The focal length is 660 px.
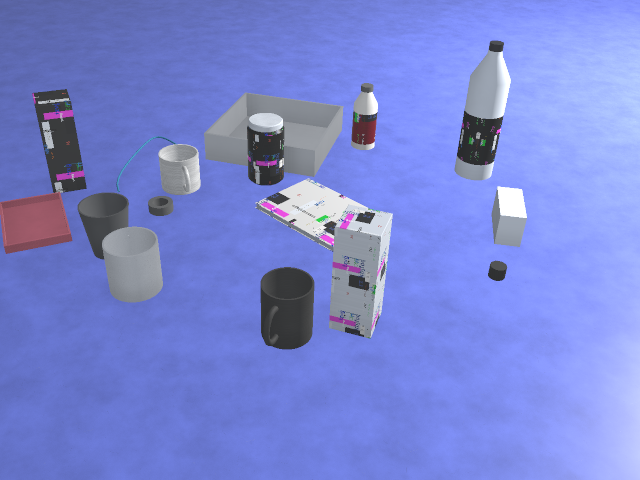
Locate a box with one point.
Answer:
[60, 140]

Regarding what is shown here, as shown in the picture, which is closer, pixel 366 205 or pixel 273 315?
pixel 273 315

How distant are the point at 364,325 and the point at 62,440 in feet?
1.561

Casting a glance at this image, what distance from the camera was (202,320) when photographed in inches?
43.76

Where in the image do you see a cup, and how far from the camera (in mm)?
(106,223), 1187 mm

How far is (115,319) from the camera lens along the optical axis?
43.52 inches

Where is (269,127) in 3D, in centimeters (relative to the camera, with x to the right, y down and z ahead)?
(-10.8, -24.0, 141.8)

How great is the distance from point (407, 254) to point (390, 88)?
2.896 feet

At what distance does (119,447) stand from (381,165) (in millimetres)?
943

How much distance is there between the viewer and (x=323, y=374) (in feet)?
3.342

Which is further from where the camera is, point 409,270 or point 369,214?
point 409,270

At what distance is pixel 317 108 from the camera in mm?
1741

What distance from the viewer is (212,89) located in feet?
6.451

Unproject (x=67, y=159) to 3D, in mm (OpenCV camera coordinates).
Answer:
(-534, -170, 1405)

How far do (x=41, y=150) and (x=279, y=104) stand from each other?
604 millimetres

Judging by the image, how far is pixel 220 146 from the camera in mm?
1564

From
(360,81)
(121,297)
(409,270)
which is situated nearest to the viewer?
(121,297)

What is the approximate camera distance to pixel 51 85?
1946mm

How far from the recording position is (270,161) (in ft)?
4.791
